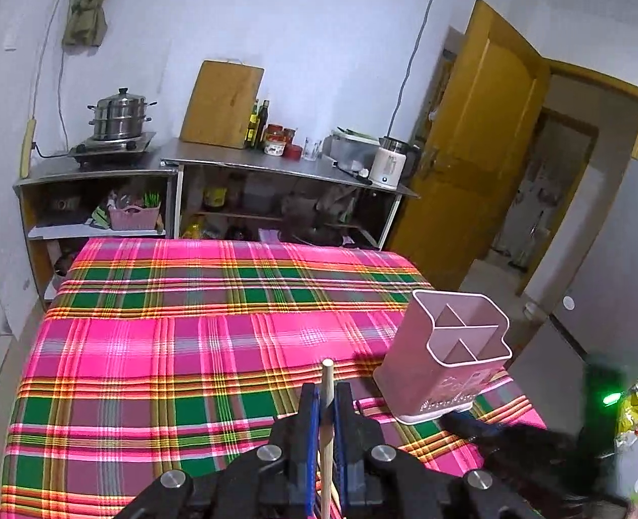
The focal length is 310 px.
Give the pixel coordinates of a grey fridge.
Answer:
(635, 287)

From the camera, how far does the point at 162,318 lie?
39.5 cm

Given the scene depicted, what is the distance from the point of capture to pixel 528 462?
0.139 meters

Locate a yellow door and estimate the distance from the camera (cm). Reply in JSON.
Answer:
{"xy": [478, 150], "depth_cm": 158.8}

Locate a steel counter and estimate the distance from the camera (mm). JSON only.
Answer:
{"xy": [280, 165], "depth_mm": 1316}

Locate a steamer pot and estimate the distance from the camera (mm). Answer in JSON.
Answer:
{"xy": [119, 115], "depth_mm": 983}

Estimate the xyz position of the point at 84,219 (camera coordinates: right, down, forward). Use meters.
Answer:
(-1.026, -0.226, 1.081)

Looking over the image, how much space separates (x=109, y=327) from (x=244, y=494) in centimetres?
40.4

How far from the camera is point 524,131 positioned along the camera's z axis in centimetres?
161.8

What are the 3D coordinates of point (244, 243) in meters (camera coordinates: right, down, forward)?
(-0.158, -0.036, 0.652)

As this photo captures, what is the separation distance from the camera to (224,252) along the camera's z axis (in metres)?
0.597

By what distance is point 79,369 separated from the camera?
0.906ft

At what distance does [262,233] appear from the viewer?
1.595 metres

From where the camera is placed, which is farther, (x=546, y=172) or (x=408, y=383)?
(x=546, y=172)

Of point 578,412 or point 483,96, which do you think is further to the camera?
point 483,96

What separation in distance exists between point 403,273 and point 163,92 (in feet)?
4.690

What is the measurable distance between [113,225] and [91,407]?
41.74 inches

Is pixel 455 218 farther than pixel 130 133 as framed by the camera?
Yes

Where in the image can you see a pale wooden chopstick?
[326, 438]

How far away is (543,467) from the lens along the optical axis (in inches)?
5.10

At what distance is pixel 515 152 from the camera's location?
1690mm

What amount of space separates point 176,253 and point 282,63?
1313 millimetres
